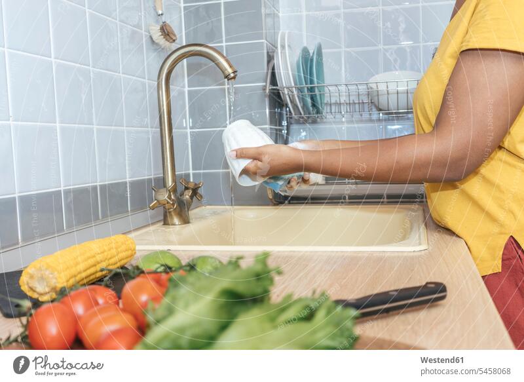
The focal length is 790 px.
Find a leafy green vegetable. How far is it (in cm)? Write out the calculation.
Position in the image: (245, 314)
Endpoints: (150, 310), (353, 320)
Size in the image = sqrt((353 - 150)**2 + (320 - 310)**2) = 203 px
Physical size ~ 23.3 cm
Depth = focal length * physical size / size in the image = 790 * 23.3 / 203 = 90.7 cm
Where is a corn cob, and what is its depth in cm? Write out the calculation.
Position in the image: (75, 266)
Endpoints: (21, 287), (134, 242)
Size in the image = sqrt((134 - 21)**2 + (287 - 242)**2) = 122 px
Physical size ~ 16.3 cm
Depth = focal length * physical size / size in the image = 790 * 16.3 / 122 = 105.5 cm
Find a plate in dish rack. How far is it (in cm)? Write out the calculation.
Position in the image: (291, 69)
Endpoints: (286, 31), (300, 114)
Size in the image = sqrt((300 - 286)**2 + (114 - 31)**2) = 84 px
Physical size ~ 20.7 cm
Depth = focal length * physical size / size in the image = 790 * 20.7 / 84 = 194.7 cm
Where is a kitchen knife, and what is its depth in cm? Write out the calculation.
Position in the image: (397, 299)
Endpoints: (335, 301), (446, 291)
Size in the image = sqrt((446 - 335)**2 + (301 - 291)**2) = 111 px
Physical size ~ 14.1 cm
Depth = focal length * physical size / size in the image = 790 * 14.1 / 111 = 100.4 cm
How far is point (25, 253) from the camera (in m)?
1.289
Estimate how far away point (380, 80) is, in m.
1.931
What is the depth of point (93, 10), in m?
1.527
